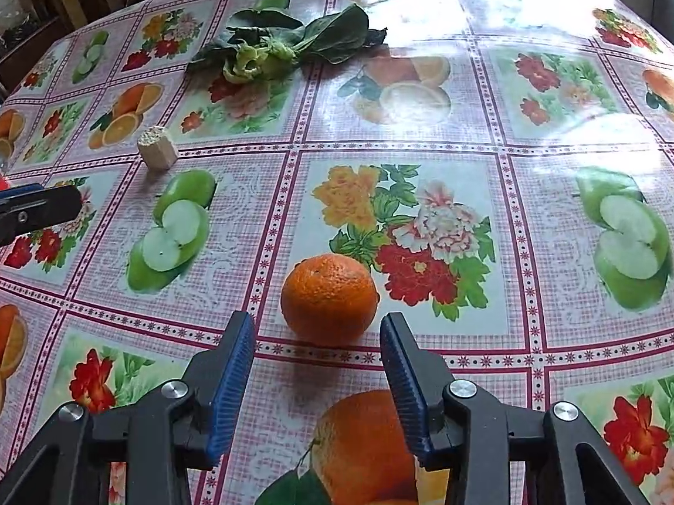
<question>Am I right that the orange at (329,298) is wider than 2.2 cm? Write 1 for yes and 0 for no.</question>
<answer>1</answer>
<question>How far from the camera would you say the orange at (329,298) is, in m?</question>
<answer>0.125 m.</answer>
